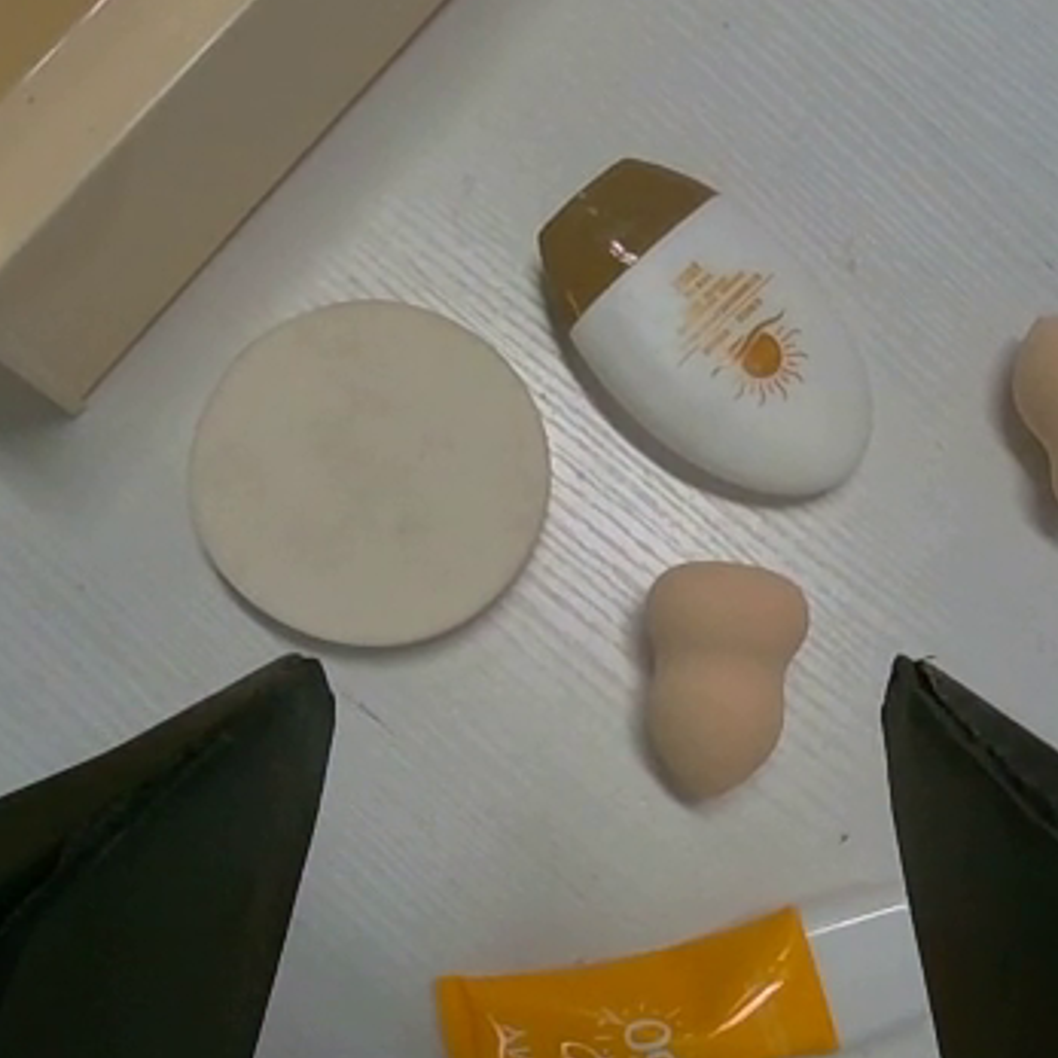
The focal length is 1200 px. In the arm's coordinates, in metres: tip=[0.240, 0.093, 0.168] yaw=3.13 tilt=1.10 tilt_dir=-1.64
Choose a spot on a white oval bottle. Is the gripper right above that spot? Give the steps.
White oval bottle: pixel (693, 315)
Going straight down, the gripper lands at: (553, 746)
Gap right in the image ≈ 0.031 m
Gap up in the image ≈ 0.105 m
Image right, in the arm's axes = (cos(yaw), sin(yaw)) = (cos(3.13), sin(3.13)) = (-1.000, 0.012)
Image up, in the arm's axes = (-sin(yaw), cos(yaw)) = (-0.012, -1.000)
Move = gap right × image right + gap up × image up = 0.031 × (-1.000, 0.012) + 0.105 × (-0.012, -1.000) = (-0.032, -0.105) m
Target = tip + move = (0.240, 0.093) + (-0.032, -0.105) = (0.208, -0.012) m
Distance to move = √((-0.032)² + (-0.105)²) = 0.110 m
Lined up (within 0.02 m)? 0.110 ≥ 0.02, so no
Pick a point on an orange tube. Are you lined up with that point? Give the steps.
Orange tube: pixel (565, 1047)
Going straight down, the gripper lands at: (553, 746)
Gap right in the image ≈ 0.004 m
Gap up in the image ≈ -0.069 m
Image right, in the arm's axes = (cos(yaw), sin(yaw)) = (cos(3.13), sin(3.13)) = (-1.000, 0.012)
Image up, in the arm's axes = (-sin(yaw), cos(yaw)) = (-0.012, -1.000)
Move = gap right × image right + gap up × image up = 0.004 × (-1.000, 0.012) + (-0.069) × (-0.012, -1.000) = (-0.003, 0.069) m
Target = tip + move = (0.240, 0.093) + (-0.003, 0.069) = (0.237, 0.162) m
Distance to move = √((-0.003)² + 0.069²) = 0.069 m
Lined up (within 0.02 m)? 0.069 ≥ 0.02, so no
